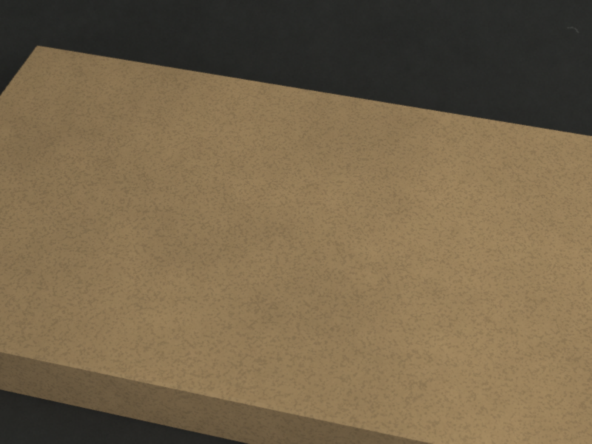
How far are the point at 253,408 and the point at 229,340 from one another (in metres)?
0.023

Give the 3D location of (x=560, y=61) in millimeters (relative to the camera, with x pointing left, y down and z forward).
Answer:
(-109, -66, 418)

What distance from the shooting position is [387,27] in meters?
0.432

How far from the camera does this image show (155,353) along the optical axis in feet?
0.914

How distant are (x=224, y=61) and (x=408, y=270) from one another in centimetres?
14.9

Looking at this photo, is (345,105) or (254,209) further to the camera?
(345,105)

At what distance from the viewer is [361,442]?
26.8 cm

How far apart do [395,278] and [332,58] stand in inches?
5.59

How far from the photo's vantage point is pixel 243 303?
292 millimetres

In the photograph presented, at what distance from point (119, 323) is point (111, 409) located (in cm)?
2.5

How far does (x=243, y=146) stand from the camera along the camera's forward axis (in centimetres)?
34.3

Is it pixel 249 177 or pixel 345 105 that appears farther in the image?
pixel 345 105

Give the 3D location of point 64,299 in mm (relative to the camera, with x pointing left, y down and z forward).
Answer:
(67, 22, 292)

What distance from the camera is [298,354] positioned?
0.280 metres

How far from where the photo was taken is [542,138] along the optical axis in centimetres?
35.0

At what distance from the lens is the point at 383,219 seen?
12.55 inches

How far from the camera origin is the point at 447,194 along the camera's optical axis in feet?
1.076

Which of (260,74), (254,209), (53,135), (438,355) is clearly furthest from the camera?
(260,74)

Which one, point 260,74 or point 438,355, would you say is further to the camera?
point 260,74

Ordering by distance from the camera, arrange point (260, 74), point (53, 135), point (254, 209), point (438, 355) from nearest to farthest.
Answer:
point (438, 355), point (254, 209), point (53, 135), point (260, 74)

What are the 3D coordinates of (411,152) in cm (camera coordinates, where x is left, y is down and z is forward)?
(-3.9, -2.4, 34.3)

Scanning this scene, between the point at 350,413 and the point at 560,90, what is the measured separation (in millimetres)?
194

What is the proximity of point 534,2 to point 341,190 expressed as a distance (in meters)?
0.175
